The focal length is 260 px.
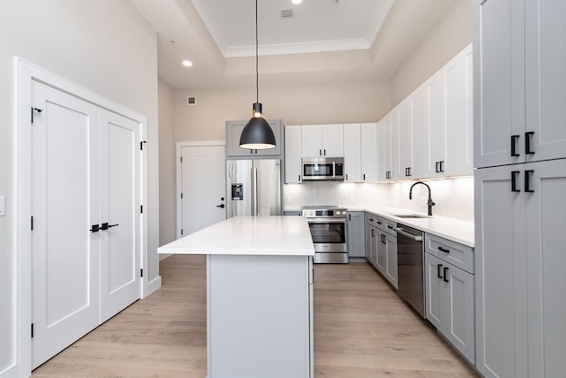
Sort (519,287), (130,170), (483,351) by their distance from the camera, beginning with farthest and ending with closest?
(130,170), (483,351), (519,287)

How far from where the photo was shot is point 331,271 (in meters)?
3.93

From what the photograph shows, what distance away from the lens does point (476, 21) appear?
164 cm

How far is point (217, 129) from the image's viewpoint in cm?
515

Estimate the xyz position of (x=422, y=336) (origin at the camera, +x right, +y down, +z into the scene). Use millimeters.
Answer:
(1203, 1268, 2216)

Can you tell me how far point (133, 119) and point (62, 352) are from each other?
2277mm

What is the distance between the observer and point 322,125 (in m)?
4.61

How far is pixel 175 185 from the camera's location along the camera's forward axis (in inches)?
205

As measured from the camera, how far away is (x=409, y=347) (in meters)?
2.06

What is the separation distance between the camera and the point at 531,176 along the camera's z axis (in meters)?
1.26

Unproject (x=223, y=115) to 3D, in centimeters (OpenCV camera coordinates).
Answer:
(-120, -148, 514)

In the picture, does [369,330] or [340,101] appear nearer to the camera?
[369,330]

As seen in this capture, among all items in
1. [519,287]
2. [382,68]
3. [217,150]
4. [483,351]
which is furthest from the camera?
[217,150]

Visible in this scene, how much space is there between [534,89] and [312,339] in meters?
1.80

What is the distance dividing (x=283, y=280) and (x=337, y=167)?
3.17m

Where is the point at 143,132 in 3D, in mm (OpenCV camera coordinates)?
(-1686, -684, 3079)

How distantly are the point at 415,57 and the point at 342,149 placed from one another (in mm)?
1716

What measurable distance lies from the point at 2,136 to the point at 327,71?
4.19 m

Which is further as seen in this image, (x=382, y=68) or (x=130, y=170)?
(x=382, y=68)

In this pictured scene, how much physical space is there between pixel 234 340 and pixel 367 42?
15.2 ft

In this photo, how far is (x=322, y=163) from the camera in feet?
14.8

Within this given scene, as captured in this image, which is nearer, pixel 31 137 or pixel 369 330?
pixel 31 137

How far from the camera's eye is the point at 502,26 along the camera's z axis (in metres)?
1.42
